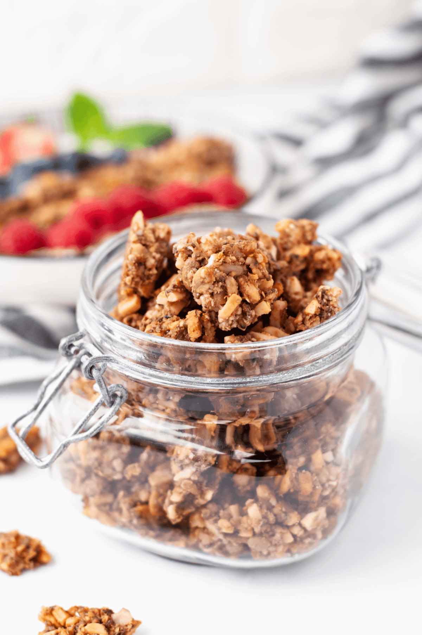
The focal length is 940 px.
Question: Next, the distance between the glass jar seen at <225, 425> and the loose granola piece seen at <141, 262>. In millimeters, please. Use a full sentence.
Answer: From the glass jar seen at <225, 425> to the loose granola piece seen at <141, 262> it is 53 mm.

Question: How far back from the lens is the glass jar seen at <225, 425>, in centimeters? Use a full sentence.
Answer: The z-distance from the camera to the glass jar seen at <225, 425> is 25.6 cm.

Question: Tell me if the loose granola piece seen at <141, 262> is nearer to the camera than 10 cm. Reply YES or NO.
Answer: NO

